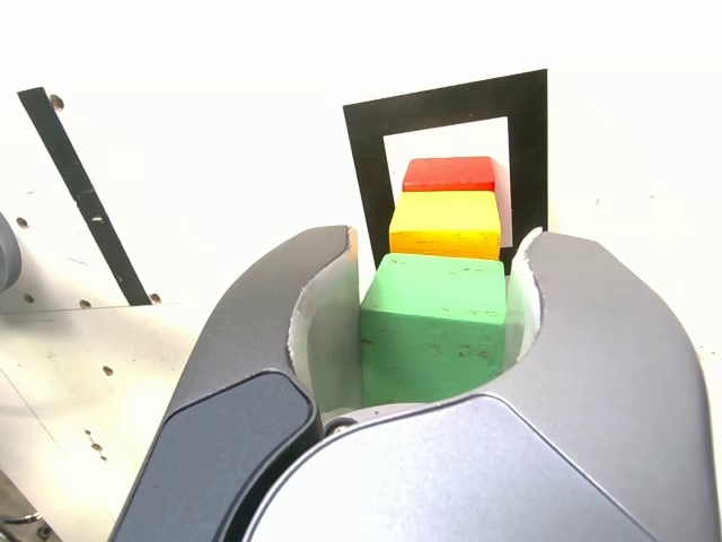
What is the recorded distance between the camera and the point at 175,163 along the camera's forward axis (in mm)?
259

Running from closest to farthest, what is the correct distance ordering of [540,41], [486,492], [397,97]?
1. [486,492]
2. [540,41]
3. [397,97]

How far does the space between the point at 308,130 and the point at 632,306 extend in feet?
0.634

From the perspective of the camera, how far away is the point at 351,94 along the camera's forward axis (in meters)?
0.221

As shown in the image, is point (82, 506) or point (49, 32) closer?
point (49, 32)

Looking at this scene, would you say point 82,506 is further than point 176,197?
Yes

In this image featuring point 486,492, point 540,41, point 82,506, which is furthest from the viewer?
point 82,506

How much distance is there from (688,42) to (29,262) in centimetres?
41.6

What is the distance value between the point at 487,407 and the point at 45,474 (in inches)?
23.08

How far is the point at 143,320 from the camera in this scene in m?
0.329

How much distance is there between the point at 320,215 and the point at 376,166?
0.145 feet

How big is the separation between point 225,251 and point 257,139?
78 mm

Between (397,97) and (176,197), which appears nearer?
(397,97)

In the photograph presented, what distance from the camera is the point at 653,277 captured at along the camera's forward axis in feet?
0.779

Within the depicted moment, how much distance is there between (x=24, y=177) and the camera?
0.285m

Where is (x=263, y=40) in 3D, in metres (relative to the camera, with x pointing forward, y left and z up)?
(0.217, 0.047, 0.114)

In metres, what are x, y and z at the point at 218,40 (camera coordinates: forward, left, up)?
(0.220, 0.070, 0.117)

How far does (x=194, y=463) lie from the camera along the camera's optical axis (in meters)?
0.062

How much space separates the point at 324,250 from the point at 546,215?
0.169m

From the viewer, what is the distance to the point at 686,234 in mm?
223

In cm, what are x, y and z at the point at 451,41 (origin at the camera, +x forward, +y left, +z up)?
(20.2, -4.3, 10.6)

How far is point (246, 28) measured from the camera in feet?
0.706

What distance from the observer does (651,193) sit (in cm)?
21.7
